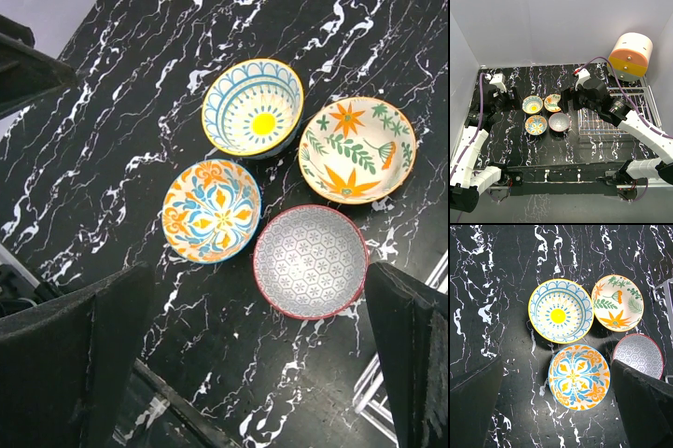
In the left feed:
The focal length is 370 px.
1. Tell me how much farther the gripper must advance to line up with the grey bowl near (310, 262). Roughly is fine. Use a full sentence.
The approach depth from the fingertips to the grey bowl near (310, 262) is about 0.15 m.
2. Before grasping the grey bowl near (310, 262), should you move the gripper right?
yes
